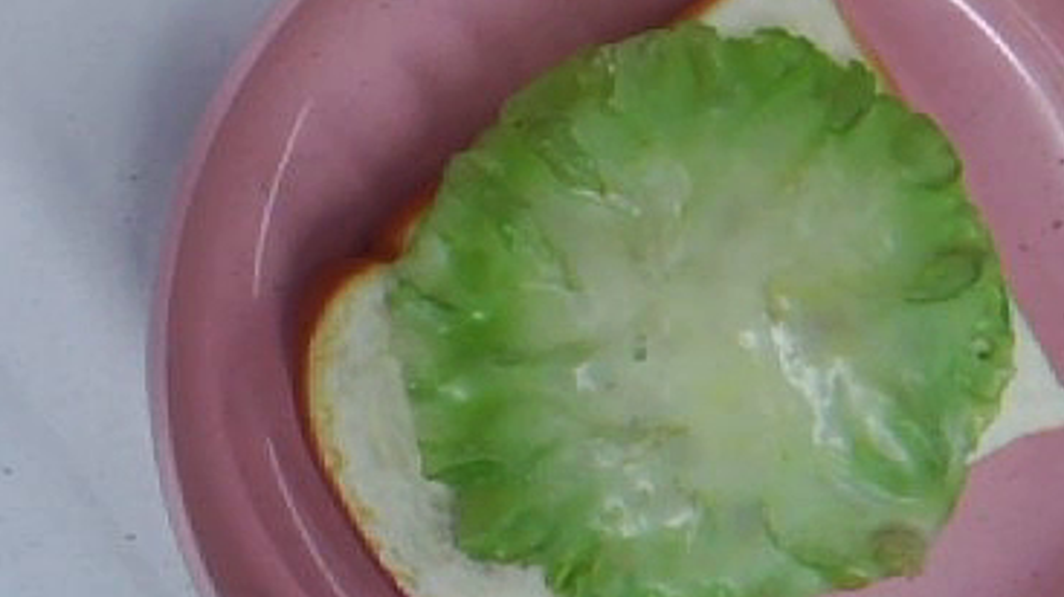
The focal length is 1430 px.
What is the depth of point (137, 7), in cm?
28.2
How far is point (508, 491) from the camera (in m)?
0.26
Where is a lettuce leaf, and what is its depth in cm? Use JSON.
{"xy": [703, 328], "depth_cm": 26.6}
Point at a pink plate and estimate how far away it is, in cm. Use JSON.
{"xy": [227, 224], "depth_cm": 27.1}
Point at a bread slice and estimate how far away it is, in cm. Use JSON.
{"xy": [363, 430], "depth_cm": 26.4}
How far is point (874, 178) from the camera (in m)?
0.27
